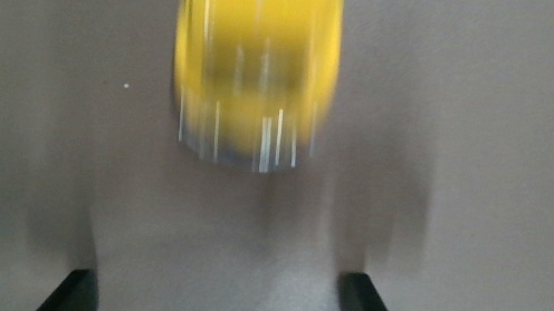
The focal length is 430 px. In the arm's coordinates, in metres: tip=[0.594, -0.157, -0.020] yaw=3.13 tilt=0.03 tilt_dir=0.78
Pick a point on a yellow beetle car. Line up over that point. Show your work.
Yellow beetle car: at (258, 33)
Spot straight below the gripper: (224, 282)
Offset right in the picture: about 0.014 m
Offset up in the picture: about 0.089 m
Picture right, in the arm's axes = (cos(yaw), sin(yaw)) = (cos(3.13), sin(3.13)) = (-1.000, 0.012)
Picture up, in the arm's axes = (-sin(yaw), cos(yaw)) = (-0.012, -1.000)
Move = offset right * picture right + offset up * picture up = 0.014 * (-1.000, 0.012) + 0.089 * (-0.012, -1.000) = (-0.015, -0.089) m
Goal = tip + move = (0.594, -0.157) + (-0.015, -0.089) = (0.579, -0.246) m
Length of the move = sqrt((-0.015)^2 + (-0.089)^2) = 0.090 m
Lined up already (within 0.02 m)? 0.090 >= 0.02, so no
